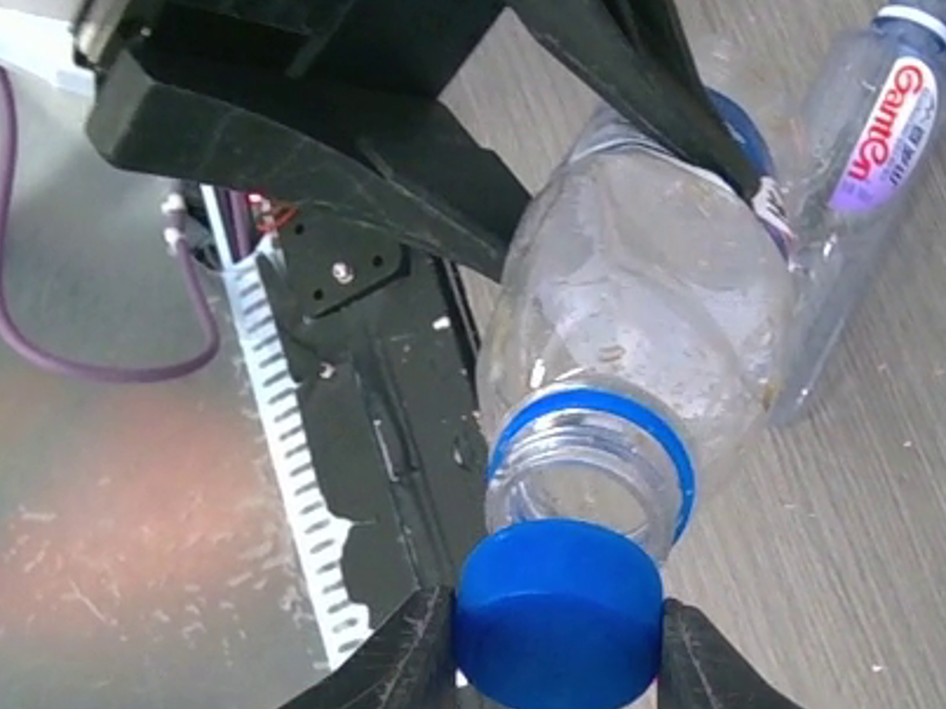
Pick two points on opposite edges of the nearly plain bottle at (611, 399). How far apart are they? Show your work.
True span ≈ 5.0 cm
Opposite edges: (481, 359), (744, 441)
Span in the image = √((744 - 481)² + (441 - 359)²) = 275 px
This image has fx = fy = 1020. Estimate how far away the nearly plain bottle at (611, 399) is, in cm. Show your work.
Depth = focal length × true span / span in the image = 1020 × 5.0 / 275 = 18.5 cm
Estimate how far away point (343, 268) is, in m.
0.54
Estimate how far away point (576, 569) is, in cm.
13.4
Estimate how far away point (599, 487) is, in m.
0.15
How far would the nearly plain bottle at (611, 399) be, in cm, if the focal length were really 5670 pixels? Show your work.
Depth = focal length × true span / span in the image = 5670 × 5.0 / 275 = 103.1 cm
